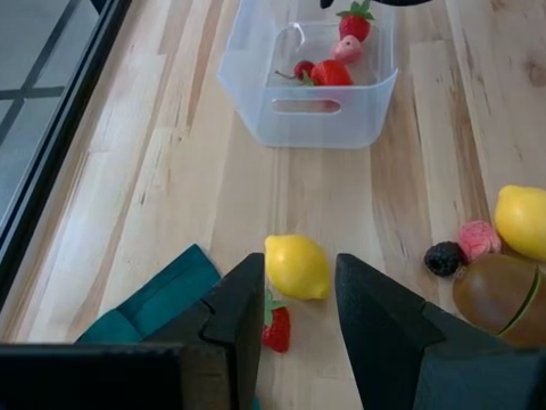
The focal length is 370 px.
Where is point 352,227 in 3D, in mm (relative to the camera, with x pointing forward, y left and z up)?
(300, -64, -18)

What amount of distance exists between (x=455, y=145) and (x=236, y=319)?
309 millimetres

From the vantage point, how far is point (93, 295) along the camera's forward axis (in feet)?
1.025

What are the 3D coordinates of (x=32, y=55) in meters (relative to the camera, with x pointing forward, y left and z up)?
(2.096, 1.377, 0.855)

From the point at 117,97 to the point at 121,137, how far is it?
6.4cm

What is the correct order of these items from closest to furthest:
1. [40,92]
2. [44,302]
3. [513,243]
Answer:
[513,243] < [44,302] < [40,92]

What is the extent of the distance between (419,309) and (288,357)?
8.32 inches

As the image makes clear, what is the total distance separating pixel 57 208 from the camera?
0.364 meters

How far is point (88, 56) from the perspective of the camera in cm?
45.5

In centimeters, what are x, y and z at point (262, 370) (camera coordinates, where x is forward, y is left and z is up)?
(26.1, 0.8, -11.8)

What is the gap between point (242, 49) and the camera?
35.3 centimetres

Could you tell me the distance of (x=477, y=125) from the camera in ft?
1.059

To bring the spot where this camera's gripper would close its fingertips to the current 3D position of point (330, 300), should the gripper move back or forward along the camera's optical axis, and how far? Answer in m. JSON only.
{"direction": "forward", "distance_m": 0.167}

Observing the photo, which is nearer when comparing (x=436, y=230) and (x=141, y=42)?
(x=436, y=230)

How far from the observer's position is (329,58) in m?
0.394

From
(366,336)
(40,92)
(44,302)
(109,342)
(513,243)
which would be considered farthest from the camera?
(40,92)

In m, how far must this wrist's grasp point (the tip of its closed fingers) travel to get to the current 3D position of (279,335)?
0.167

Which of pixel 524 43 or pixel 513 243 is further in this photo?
pixel 524 43

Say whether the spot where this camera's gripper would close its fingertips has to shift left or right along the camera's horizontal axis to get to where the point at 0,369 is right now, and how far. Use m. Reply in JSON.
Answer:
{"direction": "left", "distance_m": 0.036}

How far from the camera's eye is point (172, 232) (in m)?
0.328

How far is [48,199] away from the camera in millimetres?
371

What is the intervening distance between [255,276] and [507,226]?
0.236 meters

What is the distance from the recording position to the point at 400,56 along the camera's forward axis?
379 millimetres

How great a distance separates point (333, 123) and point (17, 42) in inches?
102.68

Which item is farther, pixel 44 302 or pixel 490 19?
pixel 490 19

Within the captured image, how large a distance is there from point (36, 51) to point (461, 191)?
2511 millimetres

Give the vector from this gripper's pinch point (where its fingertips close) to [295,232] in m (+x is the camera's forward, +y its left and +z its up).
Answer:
(0.198, -0.008, -0.003)
